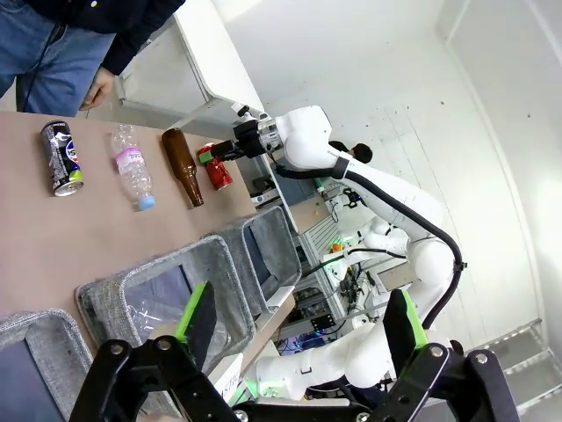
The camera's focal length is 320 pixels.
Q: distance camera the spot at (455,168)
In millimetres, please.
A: roughly 2162 mm
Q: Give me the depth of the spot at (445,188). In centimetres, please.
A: roughly 219.5 cm
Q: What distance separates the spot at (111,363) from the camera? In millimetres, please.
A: roughly 87 mm
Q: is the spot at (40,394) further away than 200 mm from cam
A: yep
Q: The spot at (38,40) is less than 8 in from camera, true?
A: nope
